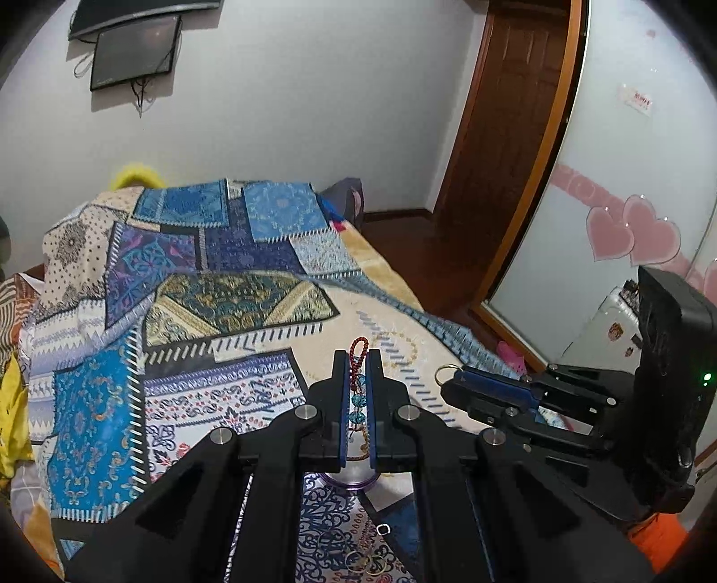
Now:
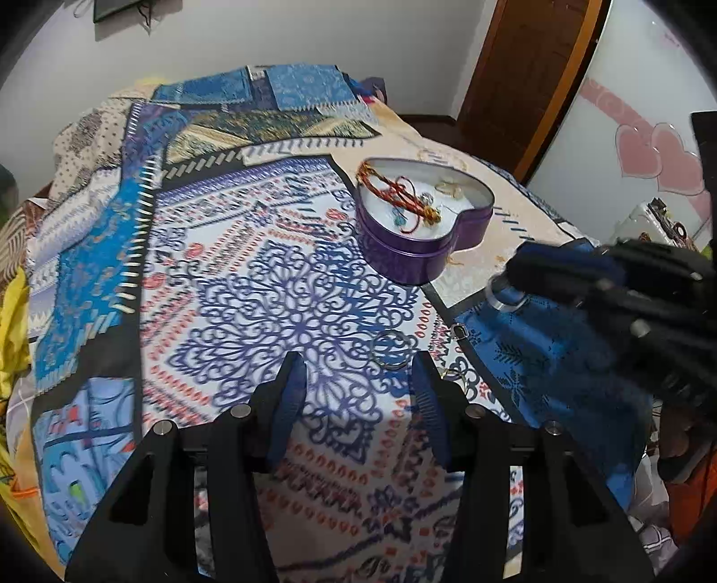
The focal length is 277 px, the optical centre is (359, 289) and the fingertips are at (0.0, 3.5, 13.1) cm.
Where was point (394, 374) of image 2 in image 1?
[333, 557]
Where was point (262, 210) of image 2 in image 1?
[233, 417]
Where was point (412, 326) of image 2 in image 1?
[348, 526]
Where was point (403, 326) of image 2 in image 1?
[342, 526]
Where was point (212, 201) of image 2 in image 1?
[191, 399]
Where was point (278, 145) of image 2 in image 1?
[243, 338]
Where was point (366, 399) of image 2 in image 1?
[315, 571]
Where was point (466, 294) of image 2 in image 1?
[393, 500]
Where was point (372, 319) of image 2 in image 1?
[319, 521]
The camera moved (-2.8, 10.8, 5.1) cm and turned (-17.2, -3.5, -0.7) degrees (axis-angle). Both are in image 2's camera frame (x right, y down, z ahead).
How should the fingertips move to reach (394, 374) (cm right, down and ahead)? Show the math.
Match in image 1: (333, 557)
Lens distortion: too large to triangulate
Estimated depth ≈ 13.2 cm
Right of the camera ≈ 1.7 cm
Down from the camera ≈ 4.2 cm
Offset = (right, down, depth) - fingertips = (1.7, 4.2, 13.2) - (0.0, 3.5, 13.1) = (1.7, 0.7, 0.1) cm
Between the fingers? yes
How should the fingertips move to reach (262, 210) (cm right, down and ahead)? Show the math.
Match in image 1: (233, 417)
Lens distortion: too large to triangulate
Estimated depth ≈ 19.6 cm
Right of the camera ≈ -7.4 cm
Down from the camera ≈ -6.0 cm
Offset = (right, down, depth) - fingertips = (-7.4, -6.0, 19.6) - (0.0, 3.5, 13.1) = (-7.4, -9.5, 6.5) cm
Between the fingers? no
